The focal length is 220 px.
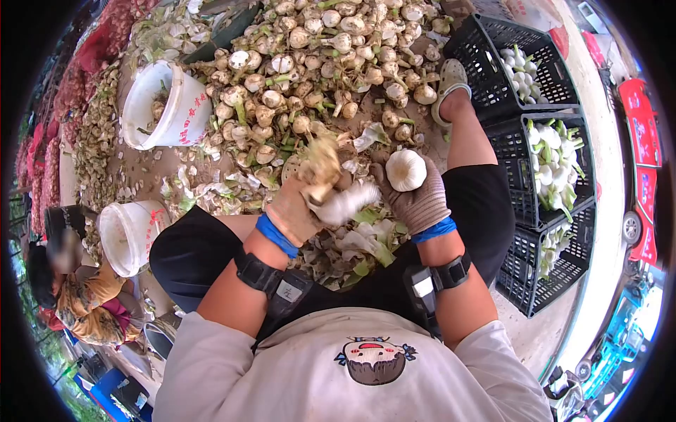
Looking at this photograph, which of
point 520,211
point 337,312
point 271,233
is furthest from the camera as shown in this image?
point 520,211

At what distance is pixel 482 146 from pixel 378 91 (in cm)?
33.0

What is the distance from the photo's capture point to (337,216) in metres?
0.249

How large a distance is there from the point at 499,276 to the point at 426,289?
62.0 cm

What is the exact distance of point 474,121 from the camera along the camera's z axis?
0.416 m

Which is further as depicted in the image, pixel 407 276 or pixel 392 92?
pixel 392 92

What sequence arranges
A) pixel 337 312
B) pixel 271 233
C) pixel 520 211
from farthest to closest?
pixel 520 211 → pixel 337 312 → pixel 271 233

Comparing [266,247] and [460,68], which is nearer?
[266,247]

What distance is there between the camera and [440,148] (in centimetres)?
57.6

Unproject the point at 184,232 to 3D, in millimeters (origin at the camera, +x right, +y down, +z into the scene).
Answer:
(-258, 25, 293)

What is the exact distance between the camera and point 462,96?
46.2cm

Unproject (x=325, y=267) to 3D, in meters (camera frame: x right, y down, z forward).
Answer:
(-0.039, 0.137, 0.577)

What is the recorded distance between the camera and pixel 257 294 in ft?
0.797

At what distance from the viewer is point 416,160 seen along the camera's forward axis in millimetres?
262

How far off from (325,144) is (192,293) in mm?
301

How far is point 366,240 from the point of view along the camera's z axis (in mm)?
488

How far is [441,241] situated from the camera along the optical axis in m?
0.267

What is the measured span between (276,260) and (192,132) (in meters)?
0.515

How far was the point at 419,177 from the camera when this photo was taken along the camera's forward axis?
27.2cm

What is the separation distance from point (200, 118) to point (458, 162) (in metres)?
0.667

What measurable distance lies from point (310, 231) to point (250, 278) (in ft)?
0.314

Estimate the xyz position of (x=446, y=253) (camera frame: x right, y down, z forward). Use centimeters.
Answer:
(14.1, 4.8, 26.3)

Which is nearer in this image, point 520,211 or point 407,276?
point 407,276
